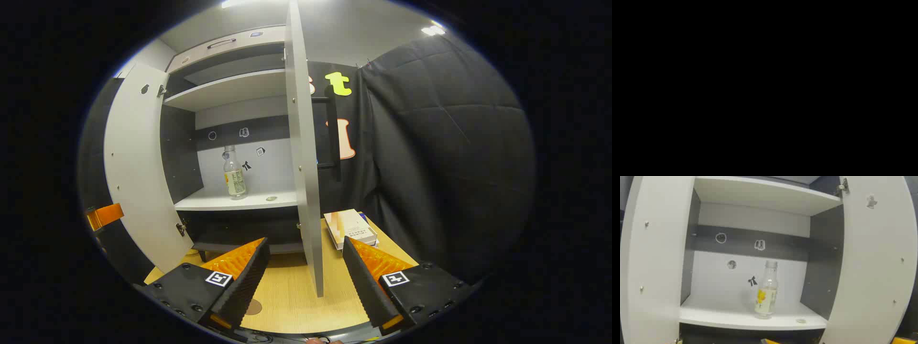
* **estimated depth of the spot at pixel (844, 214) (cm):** 55.1
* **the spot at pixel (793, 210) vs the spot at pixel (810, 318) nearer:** spot at pixel (810, 318)
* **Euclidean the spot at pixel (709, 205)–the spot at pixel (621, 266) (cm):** 63.3
